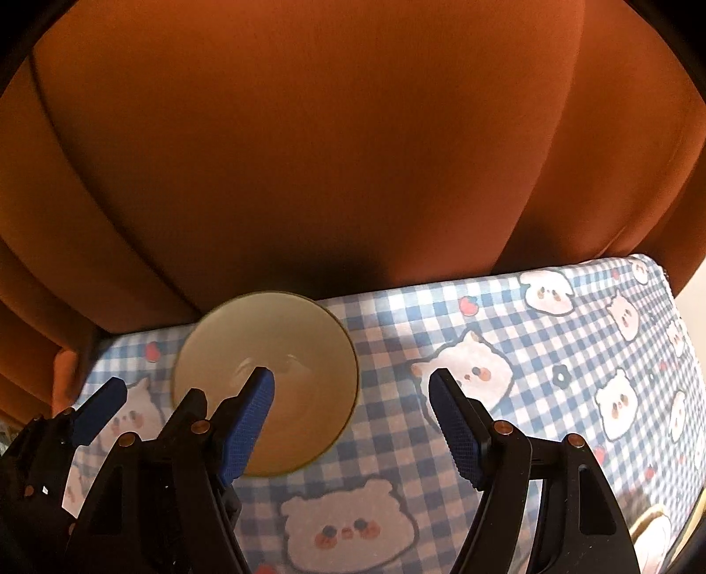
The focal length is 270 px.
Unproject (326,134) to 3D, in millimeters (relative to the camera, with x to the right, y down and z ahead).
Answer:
(-13, -94, 131)

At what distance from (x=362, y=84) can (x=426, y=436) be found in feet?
0.793

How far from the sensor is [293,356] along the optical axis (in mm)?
195

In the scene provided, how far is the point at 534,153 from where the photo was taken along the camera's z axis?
157 mm

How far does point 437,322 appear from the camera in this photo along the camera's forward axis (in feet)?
0.839

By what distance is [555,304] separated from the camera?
0.877 ft

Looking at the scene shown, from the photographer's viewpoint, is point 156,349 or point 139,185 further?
point 156,349

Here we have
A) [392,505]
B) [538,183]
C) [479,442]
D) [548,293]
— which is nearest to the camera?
[479,442]

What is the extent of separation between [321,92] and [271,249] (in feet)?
0.398

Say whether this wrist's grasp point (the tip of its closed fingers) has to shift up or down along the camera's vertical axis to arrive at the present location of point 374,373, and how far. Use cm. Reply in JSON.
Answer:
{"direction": "down", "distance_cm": 2.3}

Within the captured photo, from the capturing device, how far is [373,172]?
0.527ft

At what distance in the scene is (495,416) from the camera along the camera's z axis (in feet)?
0.644

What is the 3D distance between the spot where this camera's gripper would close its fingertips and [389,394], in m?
0.099

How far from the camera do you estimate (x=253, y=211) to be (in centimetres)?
16.4

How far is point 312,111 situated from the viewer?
0.117 metres

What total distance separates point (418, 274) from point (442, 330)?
0.061 meters

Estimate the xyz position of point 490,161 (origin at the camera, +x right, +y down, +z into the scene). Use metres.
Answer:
(0.105, -0.105, 0.162)

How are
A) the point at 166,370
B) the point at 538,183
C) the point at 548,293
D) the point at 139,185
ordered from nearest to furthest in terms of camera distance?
the point at 139,185 < the point at 538,183 < the point at 166,370 < the point at 548,293

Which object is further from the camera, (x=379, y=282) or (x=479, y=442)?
(x=379, y=282)

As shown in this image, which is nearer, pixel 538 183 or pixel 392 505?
pixel 392 505

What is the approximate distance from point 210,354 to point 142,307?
10.4cm

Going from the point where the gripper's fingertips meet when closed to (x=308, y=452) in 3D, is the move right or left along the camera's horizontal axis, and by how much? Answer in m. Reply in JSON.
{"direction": "left", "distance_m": 0.024}

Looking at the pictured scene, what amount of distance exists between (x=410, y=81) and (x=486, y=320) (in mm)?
230

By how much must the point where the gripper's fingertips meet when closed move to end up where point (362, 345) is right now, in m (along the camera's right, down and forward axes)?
(0.010, 0.001, 0.111)

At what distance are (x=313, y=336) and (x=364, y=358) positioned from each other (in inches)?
2.66

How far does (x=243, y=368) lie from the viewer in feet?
0.626

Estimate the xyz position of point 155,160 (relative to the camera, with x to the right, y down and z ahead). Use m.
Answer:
(-0.111, -0.081, 0.109)
